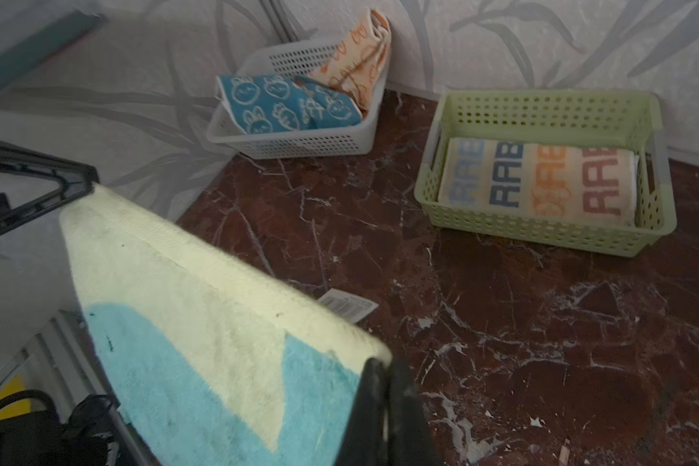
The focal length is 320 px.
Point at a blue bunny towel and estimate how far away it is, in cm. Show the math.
Position in the image: (270, 103)
Edge pixels: (223, 105), (353, 101)
Span in the image = sqrt((353 - 223)^2 + (105 - 101)^2) = 130 px
Physical span: about 24.5 cm
Depth = focal length * physical span / span in the image = 320 * 24.5 / 130 = 60.3 cm
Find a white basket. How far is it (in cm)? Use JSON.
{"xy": [290, 59], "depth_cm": 73.8}
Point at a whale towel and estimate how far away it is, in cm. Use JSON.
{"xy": [232, 363], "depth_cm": 14.8}
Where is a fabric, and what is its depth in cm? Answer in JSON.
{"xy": [563, 182], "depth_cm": 47.2}
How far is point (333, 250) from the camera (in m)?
0.542
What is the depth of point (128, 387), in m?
0.221
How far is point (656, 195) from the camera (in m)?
0.380
